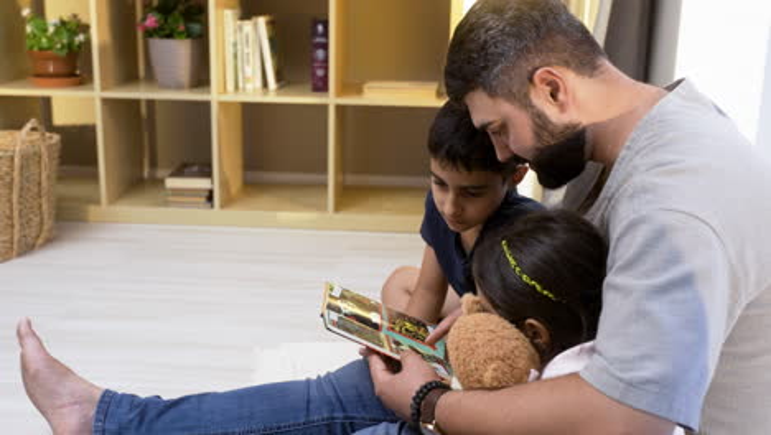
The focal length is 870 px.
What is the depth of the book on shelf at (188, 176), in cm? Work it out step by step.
Edges: (164, 179), (212, 180)
Real size ≈ 16.2 cm
Apparent size = sqrt((212 - 164)^2 + (180 - 179)^2) = 48 px
Depth = focal length * real size / apparent size = 870 * 16.2 / 48 = 293.6 cm
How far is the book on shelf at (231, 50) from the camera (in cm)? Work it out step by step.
Edges: (231, 8), (231, 92)
Real size ≈ 27.7 cm
Apparent size = 92 - 8 = 84 px
Depth = focal length * real size / apparent size = 870 * 27.7 / 84 = 286.9 cm
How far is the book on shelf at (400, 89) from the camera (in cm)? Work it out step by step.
Edges: (362, 88), (439, 88)
Real size ≈ 25.4 cm
Apparent size = 439 - 362 = 77 px
Depth = focal length * real size / apparent size = 870 * 25.4 / 77 = 287.0 cm
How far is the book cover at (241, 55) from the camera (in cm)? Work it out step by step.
Edges: (238, 20), (241, 91)
Real size ≈ 23.8 cm
Apparent size = sqrt((241 - 238)^2 + (91 - 20)^2) = 71 px
Depth = focal length * real size / apparent size = 870 * 23.8 / 71 = 291.6 cm
